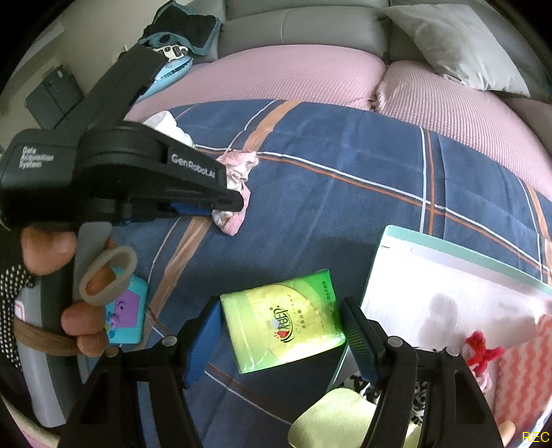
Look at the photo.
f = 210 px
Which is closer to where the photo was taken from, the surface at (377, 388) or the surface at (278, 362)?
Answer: the surface at (377, 388)
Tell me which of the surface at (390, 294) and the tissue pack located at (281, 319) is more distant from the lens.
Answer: the surface at (390, 294)
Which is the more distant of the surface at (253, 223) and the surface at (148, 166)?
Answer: the surface at (253, 223)
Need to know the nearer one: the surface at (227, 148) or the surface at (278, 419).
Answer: the surface at (278, 419)
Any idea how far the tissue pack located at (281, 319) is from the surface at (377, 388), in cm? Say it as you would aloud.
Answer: six centimetres
